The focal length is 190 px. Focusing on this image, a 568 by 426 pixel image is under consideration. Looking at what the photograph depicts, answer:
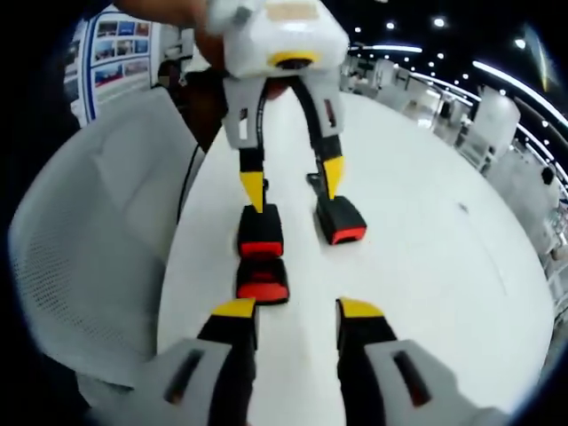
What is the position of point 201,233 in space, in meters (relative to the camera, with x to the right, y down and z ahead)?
(-0.119, 0.022, 0.231)

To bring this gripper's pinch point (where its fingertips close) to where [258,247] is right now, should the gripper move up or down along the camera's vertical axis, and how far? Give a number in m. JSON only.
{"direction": "up", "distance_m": 0.030}

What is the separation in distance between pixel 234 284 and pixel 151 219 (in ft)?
0.500

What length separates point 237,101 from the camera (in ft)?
0.420

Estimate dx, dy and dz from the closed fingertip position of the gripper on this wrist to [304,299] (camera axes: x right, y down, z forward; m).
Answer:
(0.011, 0.025, 0.058)

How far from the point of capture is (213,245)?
0.725 feet

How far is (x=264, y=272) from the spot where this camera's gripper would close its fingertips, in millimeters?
56

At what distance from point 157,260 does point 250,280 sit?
0.489 feet

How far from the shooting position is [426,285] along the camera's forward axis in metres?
0.194

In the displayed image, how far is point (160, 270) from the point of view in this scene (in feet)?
0.660

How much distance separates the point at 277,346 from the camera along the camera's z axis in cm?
14.7

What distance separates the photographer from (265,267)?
0.178m

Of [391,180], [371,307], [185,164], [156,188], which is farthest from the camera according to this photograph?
[391,180]

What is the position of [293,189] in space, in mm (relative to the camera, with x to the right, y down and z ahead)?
(5, -46, 308)

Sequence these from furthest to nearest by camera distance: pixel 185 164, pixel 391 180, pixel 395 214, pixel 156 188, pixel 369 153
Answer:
pixel 369 153, pixel 391 180, pixel 185 164, pixel 395 214, pixel 156 188

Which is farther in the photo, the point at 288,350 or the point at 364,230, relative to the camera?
the point at 364,230

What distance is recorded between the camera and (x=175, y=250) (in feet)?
0.682

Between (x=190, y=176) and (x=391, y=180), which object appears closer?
(x=190, y=176)

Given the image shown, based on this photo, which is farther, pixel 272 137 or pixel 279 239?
pixel 272 137

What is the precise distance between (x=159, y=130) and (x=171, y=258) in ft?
0.684

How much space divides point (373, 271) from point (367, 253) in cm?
2.7

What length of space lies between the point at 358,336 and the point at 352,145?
1.634ft

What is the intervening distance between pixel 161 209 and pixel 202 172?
0.122 metres

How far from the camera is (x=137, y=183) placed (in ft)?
0.608

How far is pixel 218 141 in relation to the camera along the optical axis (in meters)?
0.434

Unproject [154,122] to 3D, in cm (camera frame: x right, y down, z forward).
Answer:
(-21.9, -15.3, 21.6)

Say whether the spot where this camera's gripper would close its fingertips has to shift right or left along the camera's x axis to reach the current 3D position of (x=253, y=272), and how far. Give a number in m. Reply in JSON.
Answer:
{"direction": "left", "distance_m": 0.039}
